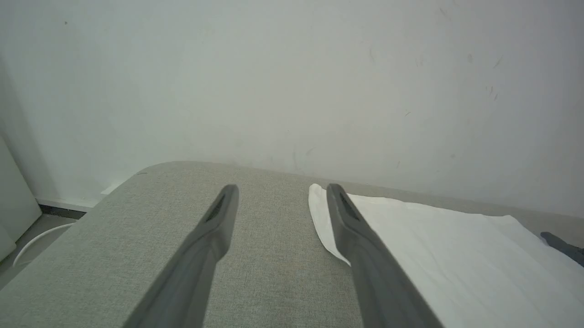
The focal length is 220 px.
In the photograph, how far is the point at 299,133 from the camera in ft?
1.80

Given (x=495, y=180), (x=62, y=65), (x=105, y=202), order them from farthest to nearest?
(x=495, y=180)
(x=62, y=65)
(x=105, y=202)

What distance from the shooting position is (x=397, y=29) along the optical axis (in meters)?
0.42

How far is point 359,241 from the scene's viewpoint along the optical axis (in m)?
0.07

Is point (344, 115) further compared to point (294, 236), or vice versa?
point (344, 115)

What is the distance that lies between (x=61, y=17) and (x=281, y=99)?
491 mm

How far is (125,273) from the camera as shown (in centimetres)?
21.8

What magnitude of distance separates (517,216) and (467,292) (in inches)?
10.79

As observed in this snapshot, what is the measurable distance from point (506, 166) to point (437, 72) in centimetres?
34.0

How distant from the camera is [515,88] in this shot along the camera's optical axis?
462 mm

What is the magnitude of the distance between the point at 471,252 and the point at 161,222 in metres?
0.40

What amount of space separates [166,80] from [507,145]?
0.83 m

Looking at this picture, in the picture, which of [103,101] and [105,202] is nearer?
[105,202]

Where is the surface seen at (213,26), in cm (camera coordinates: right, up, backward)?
(-14.9, 26.5, -44.4)

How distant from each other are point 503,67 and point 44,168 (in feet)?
4.04

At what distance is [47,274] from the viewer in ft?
0.69

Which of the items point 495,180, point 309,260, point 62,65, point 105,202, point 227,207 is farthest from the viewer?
point 495,180

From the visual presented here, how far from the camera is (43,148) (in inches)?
24.25

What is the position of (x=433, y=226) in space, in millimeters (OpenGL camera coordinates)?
(213, -99, -324)

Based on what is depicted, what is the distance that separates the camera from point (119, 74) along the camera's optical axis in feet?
1.64

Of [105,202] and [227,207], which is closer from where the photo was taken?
[227,207]

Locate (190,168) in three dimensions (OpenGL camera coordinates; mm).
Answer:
(-188, -19, -429)

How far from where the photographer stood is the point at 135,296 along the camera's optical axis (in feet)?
0.65
